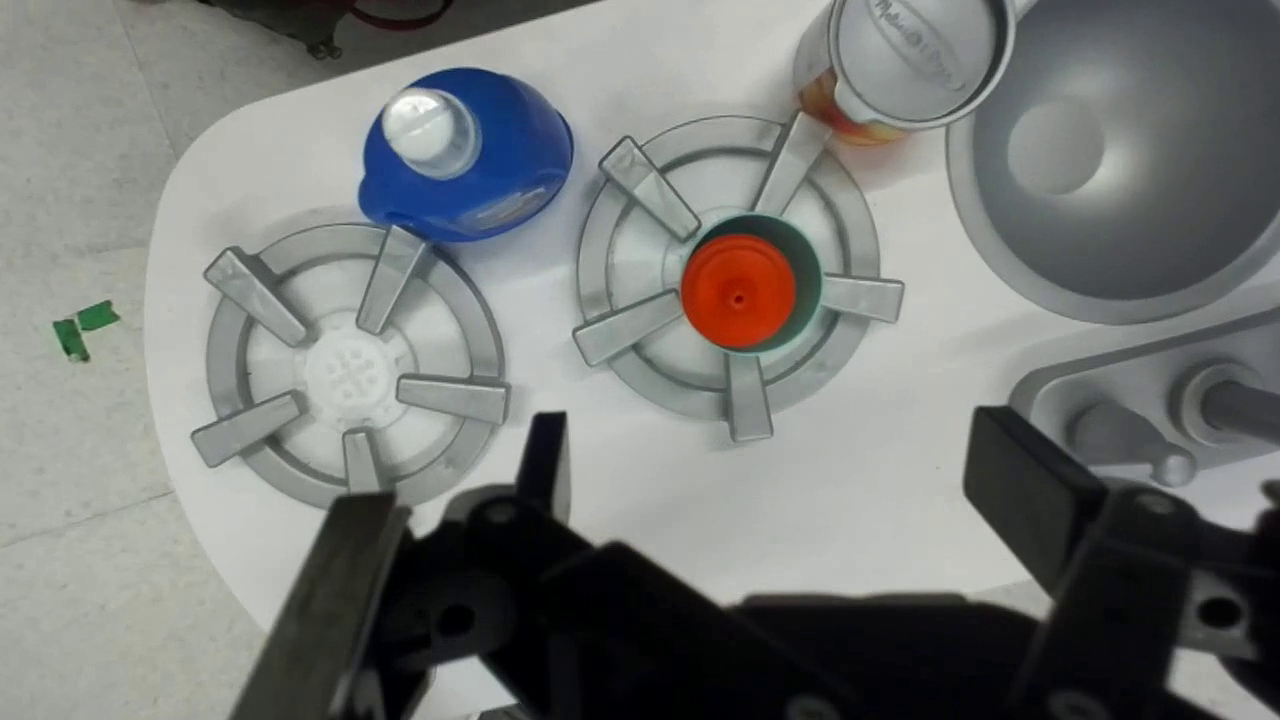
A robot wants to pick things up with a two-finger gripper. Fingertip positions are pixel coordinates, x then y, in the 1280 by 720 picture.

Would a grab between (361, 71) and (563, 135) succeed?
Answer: Yes

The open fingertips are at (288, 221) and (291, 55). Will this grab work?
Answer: No

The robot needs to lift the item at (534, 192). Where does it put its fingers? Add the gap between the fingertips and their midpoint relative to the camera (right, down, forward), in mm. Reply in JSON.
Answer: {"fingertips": [[432, 55], [436, 223]], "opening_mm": 50, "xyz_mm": [-63, -68, 227]}

